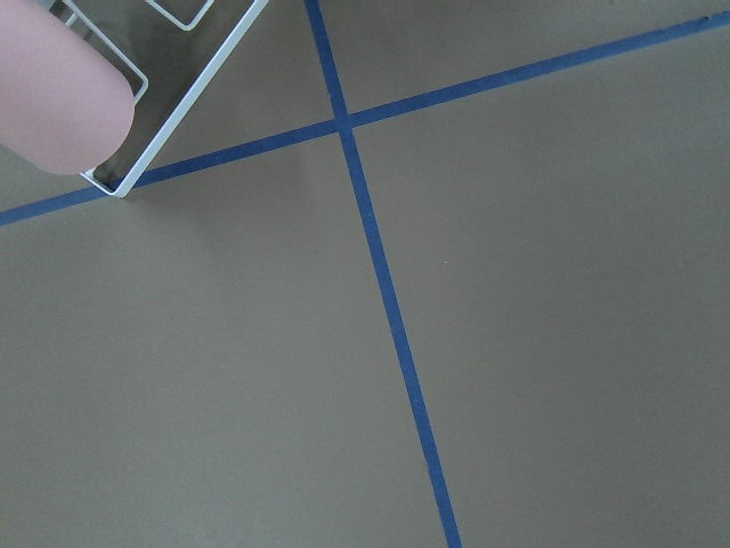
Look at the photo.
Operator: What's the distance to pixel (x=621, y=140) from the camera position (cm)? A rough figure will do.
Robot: 37cm
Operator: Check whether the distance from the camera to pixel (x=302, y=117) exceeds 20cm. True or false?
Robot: True
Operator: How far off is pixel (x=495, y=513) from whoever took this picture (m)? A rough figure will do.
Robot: 0.38m
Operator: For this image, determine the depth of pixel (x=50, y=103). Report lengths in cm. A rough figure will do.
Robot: 28cm
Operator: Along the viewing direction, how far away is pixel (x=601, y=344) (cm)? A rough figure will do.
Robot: 38cm
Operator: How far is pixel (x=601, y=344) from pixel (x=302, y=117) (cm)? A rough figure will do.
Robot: 27cm
